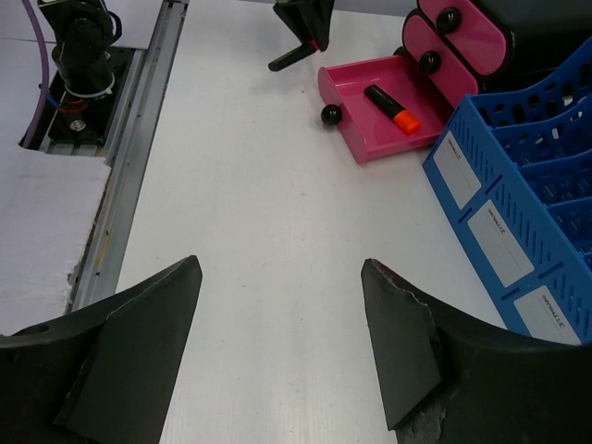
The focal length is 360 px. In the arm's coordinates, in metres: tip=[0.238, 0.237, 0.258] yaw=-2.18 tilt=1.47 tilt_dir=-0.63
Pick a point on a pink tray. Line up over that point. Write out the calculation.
Pink tray: at (373, 138)
Spot straight below the gripper: (256, 378)
Offset right in the picture ≈ 0.145 m
Offset up in the picture ≈ 0.323 m
Picture right, in the arm's axes = (cos(yaw), sin(yaw)) = (cos(-2.18), sin(-2.18)) = (-0.572, -0.820)
Picture up, in the arm's axes = (-sin(yaw), cos(yaw)) = (0.820, -0.572)
Move = offset right × picture right + offset up × picture up = 0.145 × (-0.572, -0.820) + 0.323 × (0.820, -0.572) = (0.182, -0.304) m
Goal = tip + move = (0.238, 0.237) + (0.182, -0.304) = (0.420, -0.067) m
Length of the move = √(0.182² + (-0.304)²) = 0.354 m
Lined up before moving (within 0.02 m)? 0.354 ≥ 0.02, so no
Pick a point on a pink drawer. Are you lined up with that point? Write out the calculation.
Pink drawer: at (474, 34)
Spot straight below the gripper: (256, 378)
Offset right in the picture ≈ 0.225 m
Offset up in the picture ≈ 0.352 m
Picture right, in the arm's axes = (cos(yaw), sin(yaw)) = (cos(-2.18), sin(-2.18)) = (-0.572, -0.820)
Picture up, in the arm's axes = (-sin(yaw), cos(yaw)) = (0.820, -0.572)
Move = offset right × picture right + offset up × picture up = 0.225 × (-0.572, -0.820) + 0.352 × (0.820, -0.572) = (0.160, -0.386) m
Goal = tip + move = (0.238, 0.237) + (0.160, -0.386) = (0.398, -0.149) m
Length of the move = √(0.160² + (-0.386)²) = 0.418 m
Lined up (within 0.02 m)? 0.418 ≥ 0.02, so no
